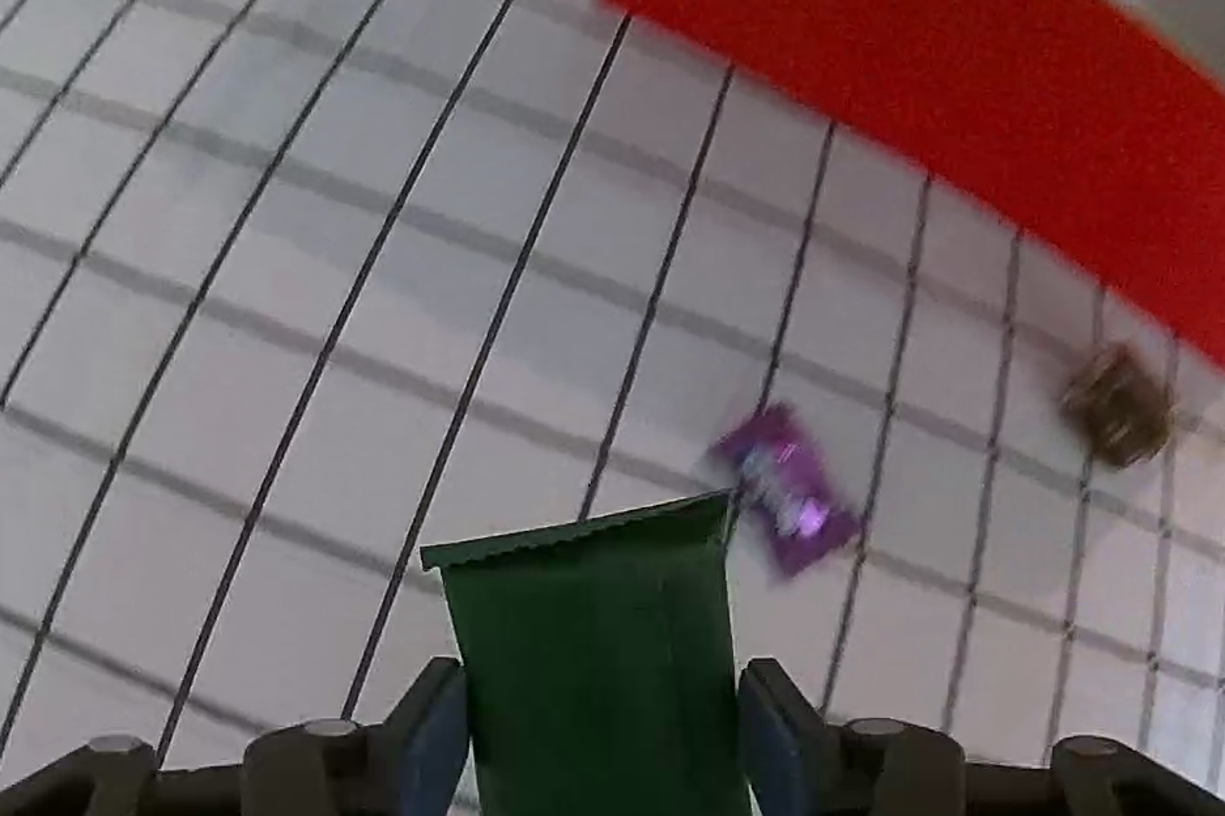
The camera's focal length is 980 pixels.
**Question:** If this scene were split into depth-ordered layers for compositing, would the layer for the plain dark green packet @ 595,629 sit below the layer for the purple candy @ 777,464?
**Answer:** no

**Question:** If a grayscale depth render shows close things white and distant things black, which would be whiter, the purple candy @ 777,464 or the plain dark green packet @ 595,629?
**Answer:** the plain dark green packet

